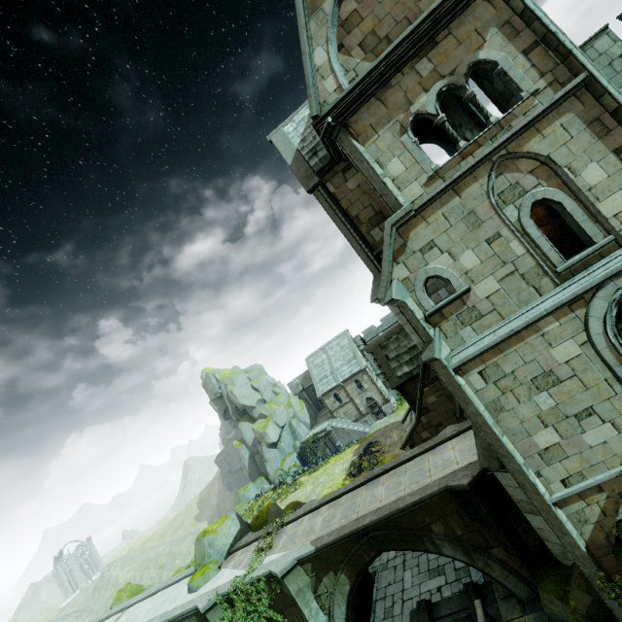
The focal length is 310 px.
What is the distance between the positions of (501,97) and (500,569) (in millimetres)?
17352

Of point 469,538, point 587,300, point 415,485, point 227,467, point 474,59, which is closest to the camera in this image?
point 587,300

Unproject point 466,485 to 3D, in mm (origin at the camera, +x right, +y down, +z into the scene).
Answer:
(5643, 6311, 11250)

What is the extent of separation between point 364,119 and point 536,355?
8798mm

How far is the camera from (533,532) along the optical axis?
1127 centimetres

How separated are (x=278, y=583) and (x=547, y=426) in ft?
45.3

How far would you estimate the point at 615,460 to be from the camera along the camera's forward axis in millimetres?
8367

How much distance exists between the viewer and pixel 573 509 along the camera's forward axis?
8.73 metres

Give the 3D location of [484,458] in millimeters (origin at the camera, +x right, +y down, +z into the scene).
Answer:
(6201, 5263, 11117)

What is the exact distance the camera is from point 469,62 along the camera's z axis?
8977mm

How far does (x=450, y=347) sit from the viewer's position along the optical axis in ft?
31.6

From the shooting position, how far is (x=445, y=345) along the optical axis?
378 inches

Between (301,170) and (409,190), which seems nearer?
(409,190)

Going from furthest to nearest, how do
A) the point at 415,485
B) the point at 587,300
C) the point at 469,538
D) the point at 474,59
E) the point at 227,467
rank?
the point at 227,467
the point at 415,485
the point at 469,538
the point at 474,59
the point at 587,300

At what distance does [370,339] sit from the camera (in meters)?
49.2

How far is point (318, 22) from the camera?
32.3ft

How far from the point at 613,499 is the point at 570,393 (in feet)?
9.94

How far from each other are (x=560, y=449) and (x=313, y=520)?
1276 centimetres

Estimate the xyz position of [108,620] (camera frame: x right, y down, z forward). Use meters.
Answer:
(-14.75, 22.53, 22.64)

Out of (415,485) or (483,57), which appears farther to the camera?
(415,485)

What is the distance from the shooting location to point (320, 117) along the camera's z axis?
9.88 meters

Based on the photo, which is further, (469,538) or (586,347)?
(469,538)

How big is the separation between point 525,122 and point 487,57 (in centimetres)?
223
